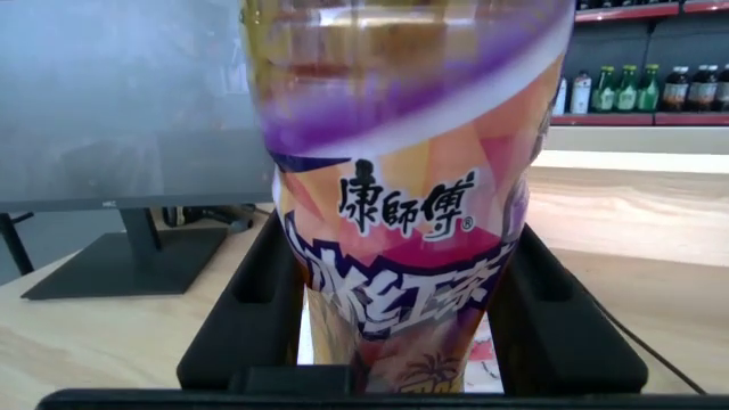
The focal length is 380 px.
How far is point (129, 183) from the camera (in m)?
0.532
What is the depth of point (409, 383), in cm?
10.2
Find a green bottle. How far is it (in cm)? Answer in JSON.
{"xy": [627, 96], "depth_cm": 152.9}
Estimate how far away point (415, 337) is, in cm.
9.2
